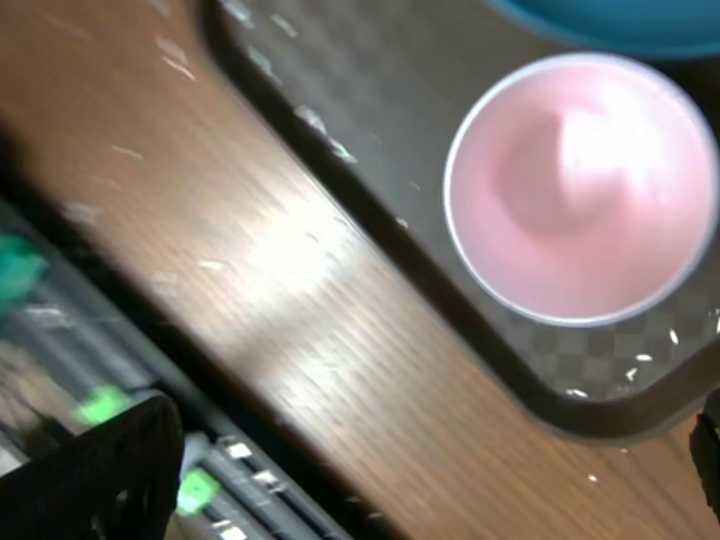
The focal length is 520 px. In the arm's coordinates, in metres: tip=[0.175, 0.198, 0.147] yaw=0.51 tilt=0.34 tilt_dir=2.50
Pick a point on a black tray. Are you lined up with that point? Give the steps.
Black tray: pixel (364, 49)
Going straight down, the gripper lands at: (477, 285)
Gap right in the picture ≈ -0.052 m
Gap up in the picture ≈ 0.108 m
Picture right, in the arm's axes = (cos(yaw), sin(yaw)) = (cos(0.51), sin(0.51)) = (0.873, 0.488)
Picture up, in the arm's axes = (-sin(yaw), cos(yaw)) = (-0.488, 0.873)
Move = gap right · picture right + gap up · picture up = -0.052 · (0.873, 0.488) + 0.108 · (-0.488, 0.873) = (-0.098, 0.069) m
Target = tip + move = (0.175, 0.198) + (-0.098, 0.069) = (0.077, 0.267) m
Length of the move = √((-0.098)² + 0.069²) = 0.120 m
Lined up (within 0.02 m)? 0.120 ≥ 0.02, so no
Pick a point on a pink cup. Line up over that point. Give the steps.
Pink cup: pixel (582, 172)
Going straight down, the gripper lands at: (477, 285)
Gap right in the picture ≈ 0.045 m
Gap up in the picture ≈ 0.053 m
Picture right, in the arm's axes = (cos(yaw), sin(yaw)) = (cos(0.51), sin(0.51)) = (0.873, 0.488)
Picture up, in the arm's axes = (-sin(yaw), cos(yaw)) = (-0.488, 0.873)
Move = gap right · picture right + gap up · picture up = 0.045 · (0.873, 0.488) + 0.053 · (-0.488, 0.873) = (0.013, 0.068) m
Target = tip + move = (0.175, 0.198) + (0.013, 0.068) = (0.188, 0.266) m
Length of the move = √(0.013² + 0.068²) = 0.069 m
Already lined up (within 0.02 m)? 0.069 ≥ 0.02, so no
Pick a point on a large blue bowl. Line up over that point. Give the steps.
Large blue bowl: pixel (643, 8)
Going straight down, the gripper lands at: (477, 285)
Gap right in the picture ≈ 0.067 m
Gap up in the picture ≈ 0.118 m
Picture right, in the arm's axes = (cos(yaw), sin(yaw)) = (cos(0.51), sin(0.51)) = (0.873, 0.488)
Picture up, in the arm's axes = (-sin(yaw), cos(yaw)) = (-0.488, 0.873)
Move = gap right · picture right + gap up · picture up = 0.067 · (0.873, 0.488) + 0.118 · (-0.488, 0.873) = (0.001, 0.136) m
Target = tip + move = (0.175, 0.198) + (0.001, 0.136) = (0.176, 0.334) m
Length of the move = √(0.001² + 0.136²) = 0.136 m
Already lined up (within 0.02 m)? 0.136 ≥ 0.02, so no
